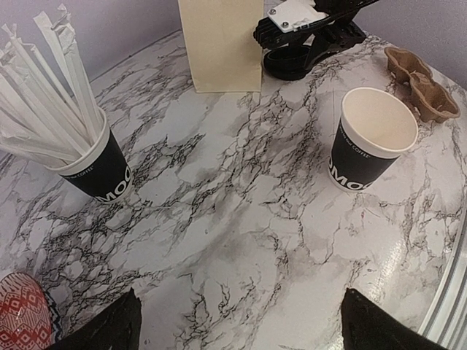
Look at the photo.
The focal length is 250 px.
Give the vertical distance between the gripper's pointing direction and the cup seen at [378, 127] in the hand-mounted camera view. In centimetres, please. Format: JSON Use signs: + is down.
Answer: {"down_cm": -3.7}
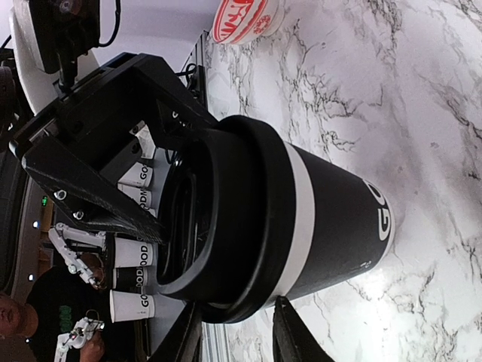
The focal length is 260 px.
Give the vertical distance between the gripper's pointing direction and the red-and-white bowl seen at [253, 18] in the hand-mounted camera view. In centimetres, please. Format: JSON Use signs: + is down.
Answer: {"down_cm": -13.6}
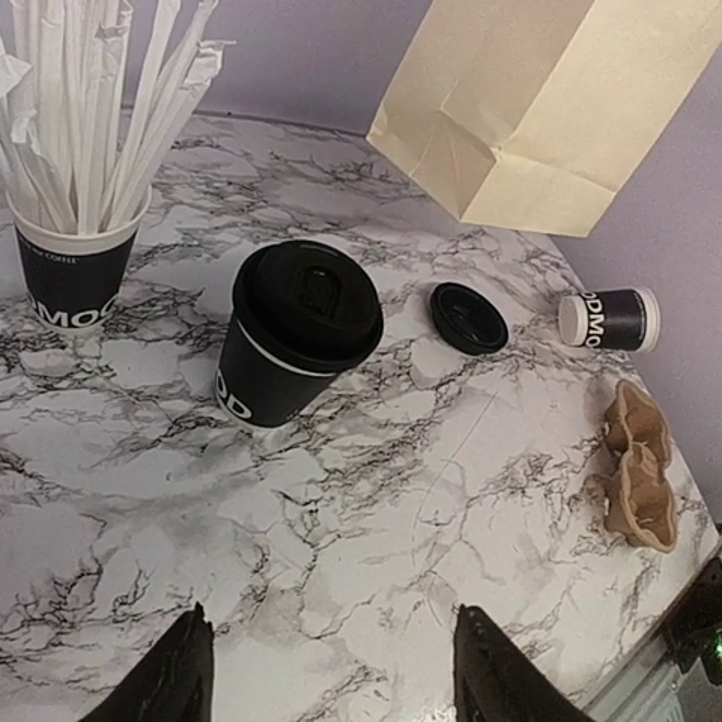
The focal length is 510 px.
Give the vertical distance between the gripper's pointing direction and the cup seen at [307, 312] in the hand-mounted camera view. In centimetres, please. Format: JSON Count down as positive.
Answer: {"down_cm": -0.7}
